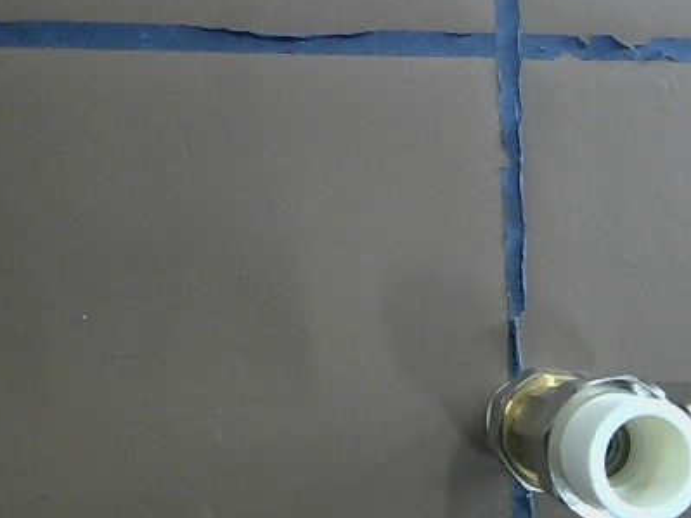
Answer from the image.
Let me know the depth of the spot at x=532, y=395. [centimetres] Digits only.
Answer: 25.7
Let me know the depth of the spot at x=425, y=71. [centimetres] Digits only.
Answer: 30.5
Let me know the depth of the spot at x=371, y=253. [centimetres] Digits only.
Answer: 29.7
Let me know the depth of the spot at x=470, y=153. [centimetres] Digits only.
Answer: 30.3
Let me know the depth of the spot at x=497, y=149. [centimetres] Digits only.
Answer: 30.4
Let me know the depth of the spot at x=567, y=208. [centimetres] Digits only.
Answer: 30.4
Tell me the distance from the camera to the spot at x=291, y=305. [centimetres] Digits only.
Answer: 29.3
